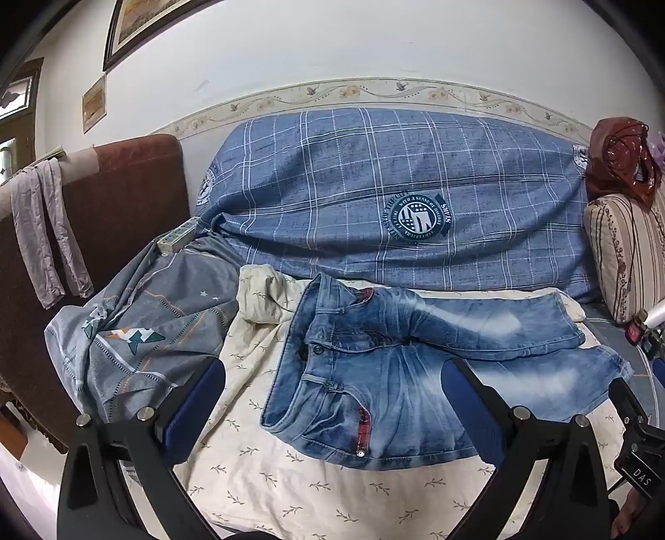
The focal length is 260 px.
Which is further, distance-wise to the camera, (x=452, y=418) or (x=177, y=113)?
(x=177, y=113)

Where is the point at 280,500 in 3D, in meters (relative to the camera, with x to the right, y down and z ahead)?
(-0.062, 0.260, 0.223)

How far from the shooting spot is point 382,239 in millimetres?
541

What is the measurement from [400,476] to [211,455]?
0.253 meters

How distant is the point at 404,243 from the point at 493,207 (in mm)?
253

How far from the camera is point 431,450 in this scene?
258 millimetres

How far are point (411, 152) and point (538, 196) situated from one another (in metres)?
0.356

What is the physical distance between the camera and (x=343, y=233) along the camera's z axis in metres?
0.542

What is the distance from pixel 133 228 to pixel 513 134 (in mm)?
1187

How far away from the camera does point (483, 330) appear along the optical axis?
0.424 m

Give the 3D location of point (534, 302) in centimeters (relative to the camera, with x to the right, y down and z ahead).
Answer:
(45.9, 3.7, 44.4)

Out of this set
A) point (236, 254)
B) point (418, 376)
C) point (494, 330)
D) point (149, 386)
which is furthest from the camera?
point (236, 254)

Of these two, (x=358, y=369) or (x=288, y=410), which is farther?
(x=358, y=369)

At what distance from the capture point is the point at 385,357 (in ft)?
1.335

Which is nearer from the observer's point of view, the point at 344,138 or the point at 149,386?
the point at 149,386

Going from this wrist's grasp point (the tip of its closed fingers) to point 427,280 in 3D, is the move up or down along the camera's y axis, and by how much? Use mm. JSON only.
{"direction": "up", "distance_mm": 48}

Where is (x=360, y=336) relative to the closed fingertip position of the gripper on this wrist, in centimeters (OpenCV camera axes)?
(4.9, 5.1, 29.3)

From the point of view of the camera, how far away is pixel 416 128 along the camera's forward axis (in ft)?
1.686

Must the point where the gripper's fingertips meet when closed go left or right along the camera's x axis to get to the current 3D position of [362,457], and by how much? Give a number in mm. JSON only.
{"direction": "right", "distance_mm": 38}

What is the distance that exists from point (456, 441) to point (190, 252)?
67.1cm

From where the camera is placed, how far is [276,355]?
17.57 inches

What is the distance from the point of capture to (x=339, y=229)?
1.827ft

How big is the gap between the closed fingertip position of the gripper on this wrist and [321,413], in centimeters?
22.2

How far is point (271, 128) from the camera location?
0.582m

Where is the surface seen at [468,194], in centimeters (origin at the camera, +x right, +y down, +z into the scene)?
(32.7, -22.0, 52.3)

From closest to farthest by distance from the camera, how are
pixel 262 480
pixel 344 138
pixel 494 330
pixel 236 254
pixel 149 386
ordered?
pixel 262 480 < pixel 149 386 < pixel 494 330 < pixel 344 138 < pixel 236 254

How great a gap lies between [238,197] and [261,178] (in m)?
0.073
